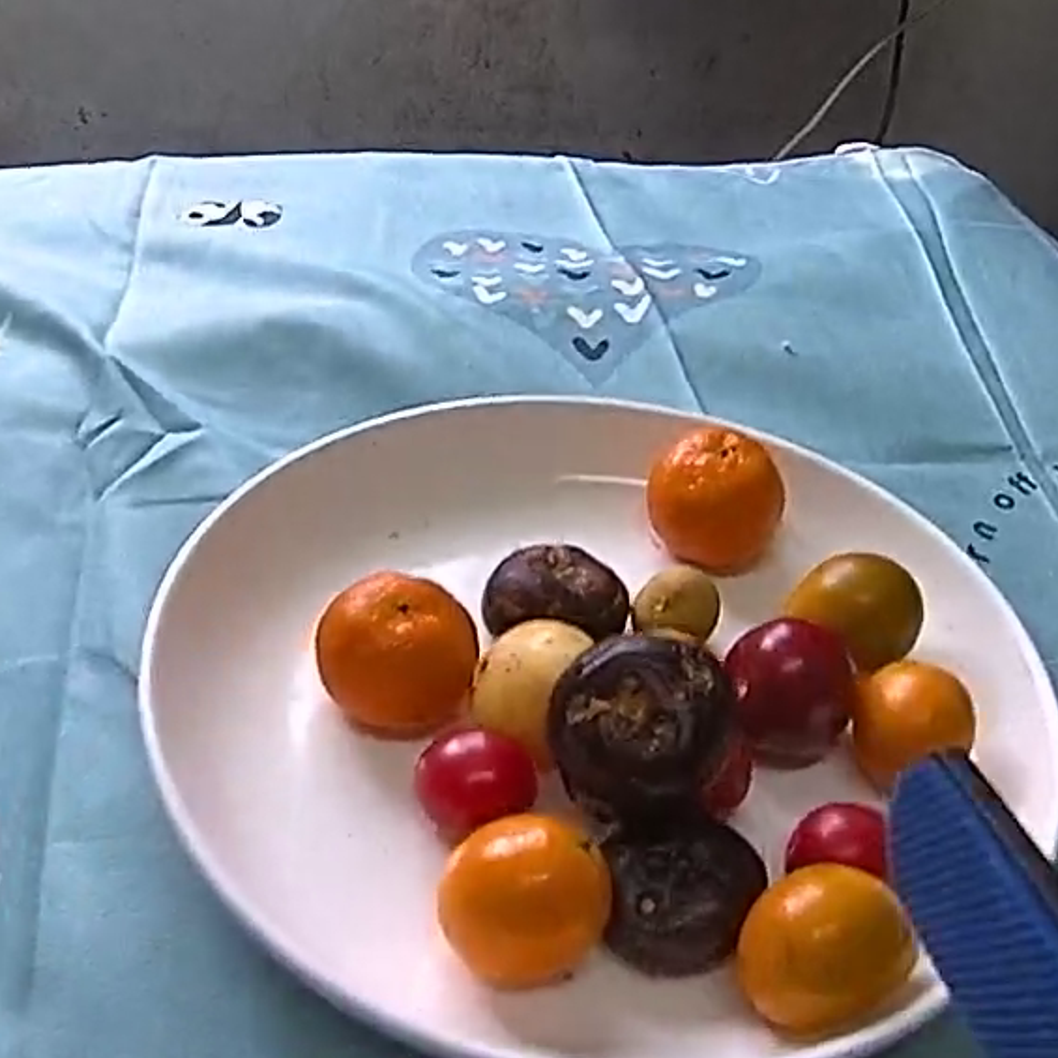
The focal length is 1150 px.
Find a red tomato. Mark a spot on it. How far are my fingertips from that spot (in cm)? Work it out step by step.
Where the fingertips would meet: pixel (430, 731), depth ≈ 13.1 cm
Red tomato: pixel (469, 778), depth ≈ 27.1 cm
Forward = object depth − fingertip depth = 27.1 − 13.1 = 14.0 cm
Right of the fingertips ≈ 0.9 cm
Down from the fingertips ≈ 4.9 cm
Straight-line distance = √(forward² + right² + down²) = √(14.0² + 0.9² + 4.9²) = 14.9 cm
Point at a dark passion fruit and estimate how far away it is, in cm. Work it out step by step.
Pixel: (645, 710)
Edge pixels: (547, 725), (734, 725)
Span in pixels = 734 − 547 = 187 px
Physical span ≈ 4.4 cm
Distance from the camera = focal length × physical span / span in pixels = 1150 × 4.4 / 187 = 27.1 cm
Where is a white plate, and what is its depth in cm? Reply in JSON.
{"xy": [293, 811], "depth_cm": 28.2}
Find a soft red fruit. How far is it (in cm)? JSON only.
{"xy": [791, 676], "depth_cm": 29.2}
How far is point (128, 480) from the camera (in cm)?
39.1
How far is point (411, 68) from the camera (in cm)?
108.2
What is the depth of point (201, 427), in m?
0.414
